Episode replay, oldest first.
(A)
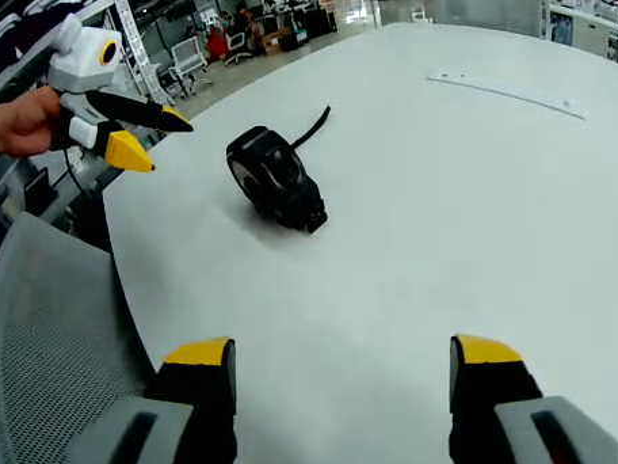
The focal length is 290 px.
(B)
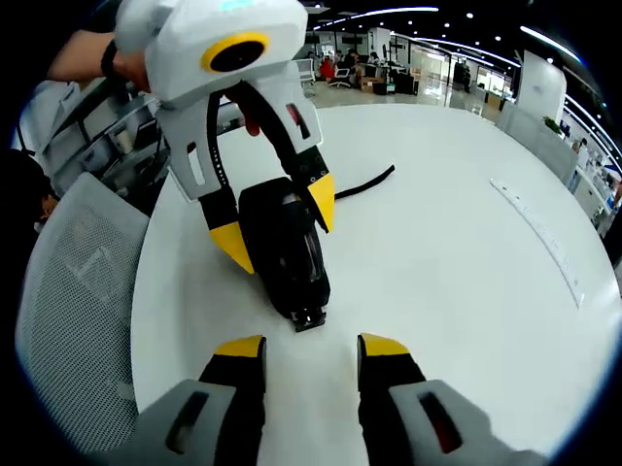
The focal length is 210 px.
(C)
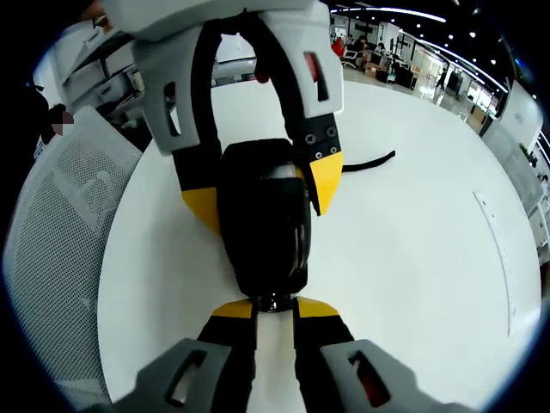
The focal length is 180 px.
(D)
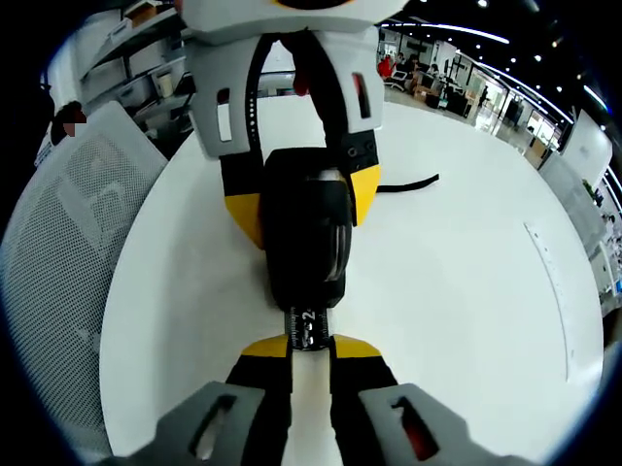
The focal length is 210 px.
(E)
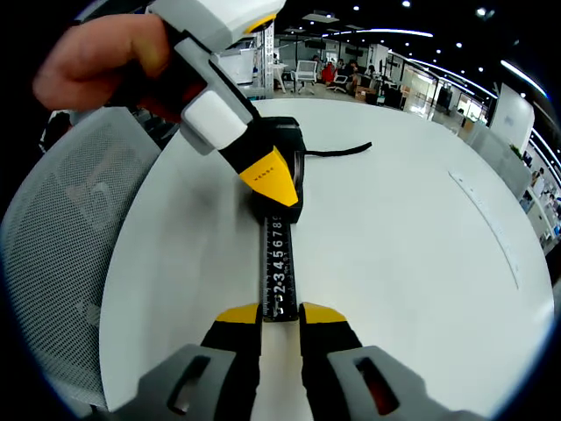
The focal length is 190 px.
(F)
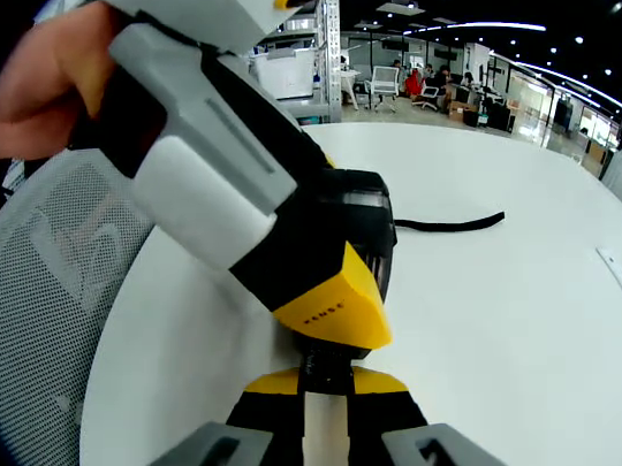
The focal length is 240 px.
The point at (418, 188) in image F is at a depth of 27cm.
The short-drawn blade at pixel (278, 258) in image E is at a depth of 14cm.
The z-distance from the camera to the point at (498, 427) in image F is 7cm.
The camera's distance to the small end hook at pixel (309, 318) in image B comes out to 14cm.
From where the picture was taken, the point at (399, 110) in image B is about 48cm away.
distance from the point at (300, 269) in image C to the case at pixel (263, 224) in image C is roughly 3cm
